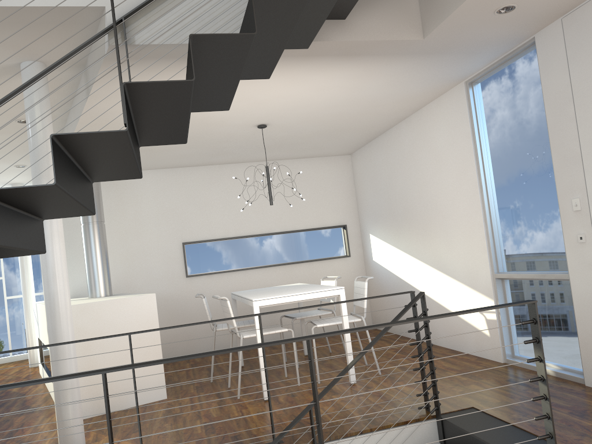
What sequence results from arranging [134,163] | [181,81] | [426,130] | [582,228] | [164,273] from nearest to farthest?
1. [181,81]
2. [134,163]
3. [582,228]
4. [426,130]
5. [164,273]

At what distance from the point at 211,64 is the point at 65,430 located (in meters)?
2.36

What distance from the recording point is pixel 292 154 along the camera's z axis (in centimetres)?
601

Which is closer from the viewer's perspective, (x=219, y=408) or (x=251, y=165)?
(x=219, y=408)

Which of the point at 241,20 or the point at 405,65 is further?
the point at 405,65

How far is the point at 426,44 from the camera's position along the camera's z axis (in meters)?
3.17

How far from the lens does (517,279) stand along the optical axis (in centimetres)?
376

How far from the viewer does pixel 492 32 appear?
122 inches

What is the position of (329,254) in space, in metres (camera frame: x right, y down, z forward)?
(0.42, 0.24, 6.45)

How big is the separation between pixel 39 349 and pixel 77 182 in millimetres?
4414

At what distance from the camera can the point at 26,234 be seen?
7.22ft

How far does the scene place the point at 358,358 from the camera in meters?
2.80

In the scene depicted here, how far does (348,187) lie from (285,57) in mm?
3488

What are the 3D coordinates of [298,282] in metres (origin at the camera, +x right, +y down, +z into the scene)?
(0.02, 0.57, 6.23)

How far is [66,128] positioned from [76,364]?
7.41 ft

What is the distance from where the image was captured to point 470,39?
317 centimetres

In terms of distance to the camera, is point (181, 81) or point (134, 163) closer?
point (181, 81)

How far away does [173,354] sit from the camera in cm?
583

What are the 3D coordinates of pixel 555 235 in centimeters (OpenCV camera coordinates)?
(168, 0, 333)

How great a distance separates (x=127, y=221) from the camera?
5.81 meters

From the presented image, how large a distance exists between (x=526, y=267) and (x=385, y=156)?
2.26 metres

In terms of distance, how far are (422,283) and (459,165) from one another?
52.4 inches

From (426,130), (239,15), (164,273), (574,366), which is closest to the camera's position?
(239,15)
